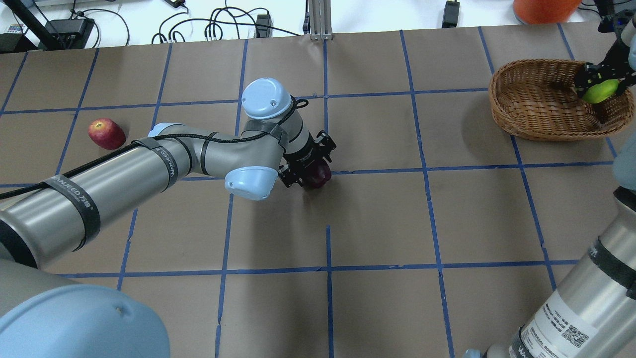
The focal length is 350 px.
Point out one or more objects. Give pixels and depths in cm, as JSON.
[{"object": "black power adapter", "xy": [75, 34], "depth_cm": 122.6}, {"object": "orange round object", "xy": [532, 12], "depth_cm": 110.1}, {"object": "aluminium frame post", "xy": [319, 11], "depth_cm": 97.2}]
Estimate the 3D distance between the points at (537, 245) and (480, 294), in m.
0.181
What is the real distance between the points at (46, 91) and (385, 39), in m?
1.036
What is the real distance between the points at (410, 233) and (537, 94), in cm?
52.6
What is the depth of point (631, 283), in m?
0.359
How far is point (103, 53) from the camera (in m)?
1.098
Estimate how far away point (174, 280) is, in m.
0.794
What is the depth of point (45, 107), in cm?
103.3
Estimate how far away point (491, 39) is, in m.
1.035
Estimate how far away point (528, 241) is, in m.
0.793
